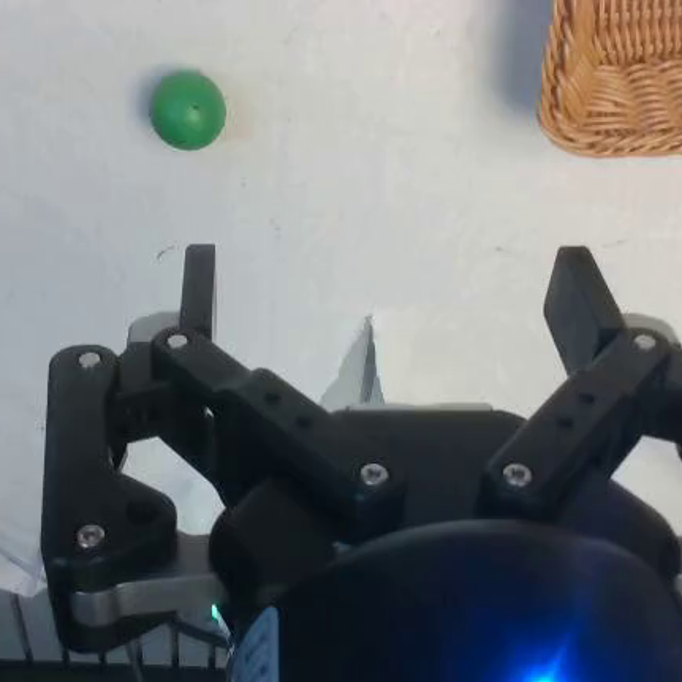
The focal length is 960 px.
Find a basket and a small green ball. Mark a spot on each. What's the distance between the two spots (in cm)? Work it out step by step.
Basket: pixel (647, 78), depth ≈ 53.3 cm
Small green ball: pixel (187, 103), depth ≈ 53.5 cm
Difference across the image ≈ 25.4 cm
Depth difference = 53.5 − 53.3 = 0.2 cm
Total distance = √(difference across the image² + depth difference²) = √(25.4² + 0.2²) = 25.4 cm
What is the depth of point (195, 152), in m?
0.597
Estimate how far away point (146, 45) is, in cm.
54.8
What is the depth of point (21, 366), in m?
0.737
